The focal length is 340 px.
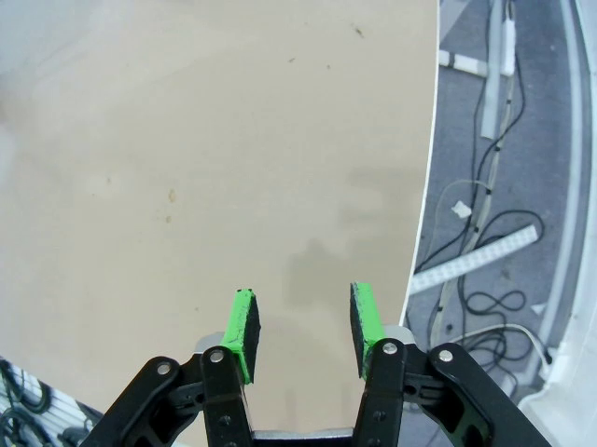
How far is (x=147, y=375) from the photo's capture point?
0.094 meters

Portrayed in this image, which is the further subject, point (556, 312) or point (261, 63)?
point (556, 312)

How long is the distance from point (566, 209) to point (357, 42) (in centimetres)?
128.9

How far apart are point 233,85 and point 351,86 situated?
104 millimetres

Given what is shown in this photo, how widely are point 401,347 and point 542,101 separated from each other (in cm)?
141.8

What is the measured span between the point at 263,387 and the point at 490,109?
1.212 metres

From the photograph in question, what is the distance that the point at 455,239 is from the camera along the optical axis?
1122 millimetres

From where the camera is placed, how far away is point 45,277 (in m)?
0.329

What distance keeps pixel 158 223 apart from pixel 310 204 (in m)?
0.145

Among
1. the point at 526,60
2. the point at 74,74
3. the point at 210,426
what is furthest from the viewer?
the point at 526,60

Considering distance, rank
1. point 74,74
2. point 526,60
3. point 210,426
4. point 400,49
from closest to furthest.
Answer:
point 210,426, point 400,49, point 74,74, point 526,60

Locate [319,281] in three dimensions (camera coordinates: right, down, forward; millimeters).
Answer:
(18, 45, 294)

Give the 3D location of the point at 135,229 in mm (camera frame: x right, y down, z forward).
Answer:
(-160, -1, 307)

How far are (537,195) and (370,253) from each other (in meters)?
1.163

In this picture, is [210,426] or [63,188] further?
[63,188]

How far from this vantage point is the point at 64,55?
0.978ft

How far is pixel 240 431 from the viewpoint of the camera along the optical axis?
76mm

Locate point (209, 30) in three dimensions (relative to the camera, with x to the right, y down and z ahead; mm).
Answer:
(-86, -193, 279)

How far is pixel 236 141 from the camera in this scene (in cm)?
28.8

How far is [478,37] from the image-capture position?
1.030 meters

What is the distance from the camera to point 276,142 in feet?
0.933

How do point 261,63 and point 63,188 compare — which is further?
point 63,188

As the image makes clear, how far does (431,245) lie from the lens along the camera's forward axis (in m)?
1.133
